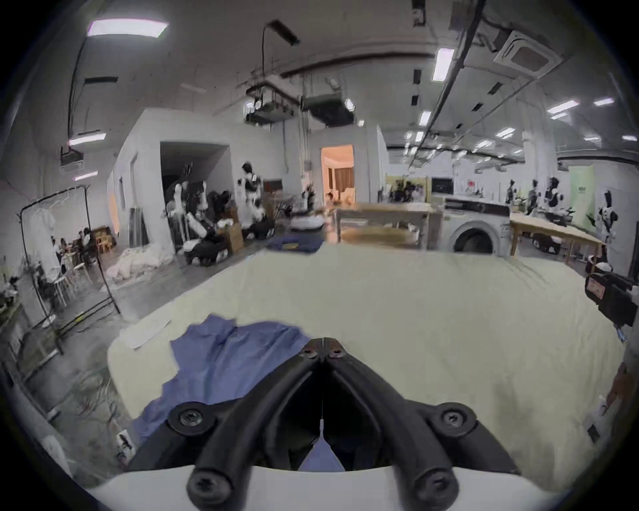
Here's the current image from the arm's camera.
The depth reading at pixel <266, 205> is 14.5 ft.
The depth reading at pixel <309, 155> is 19.6 ft.
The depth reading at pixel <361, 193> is 19.4 ft.
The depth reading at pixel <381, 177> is 19.2 ft.
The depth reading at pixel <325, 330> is 1.3 ft.
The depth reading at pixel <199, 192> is 7.7 ft.
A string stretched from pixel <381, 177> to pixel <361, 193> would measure 3.0 ft.
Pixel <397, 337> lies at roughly 1.2 ft from the camera.
